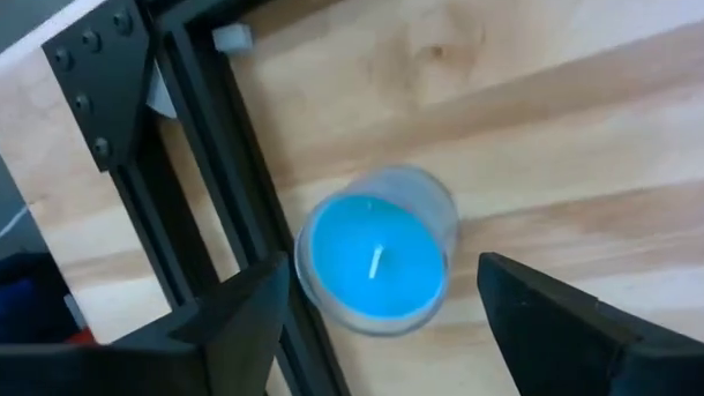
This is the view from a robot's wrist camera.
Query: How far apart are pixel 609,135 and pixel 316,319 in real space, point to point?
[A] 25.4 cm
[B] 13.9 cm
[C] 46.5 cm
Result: B
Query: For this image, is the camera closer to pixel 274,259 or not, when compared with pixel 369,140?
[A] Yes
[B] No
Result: A
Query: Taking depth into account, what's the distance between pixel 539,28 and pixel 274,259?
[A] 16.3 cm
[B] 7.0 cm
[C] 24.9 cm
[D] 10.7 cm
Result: D
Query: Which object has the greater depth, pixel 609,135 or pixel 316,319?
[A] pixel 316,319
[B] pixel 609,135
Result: A
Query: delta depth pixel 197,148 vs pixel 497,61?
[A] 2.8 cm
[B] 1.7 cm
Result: A
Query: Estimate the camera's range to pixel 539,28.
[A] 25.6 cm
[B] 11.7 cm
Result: B
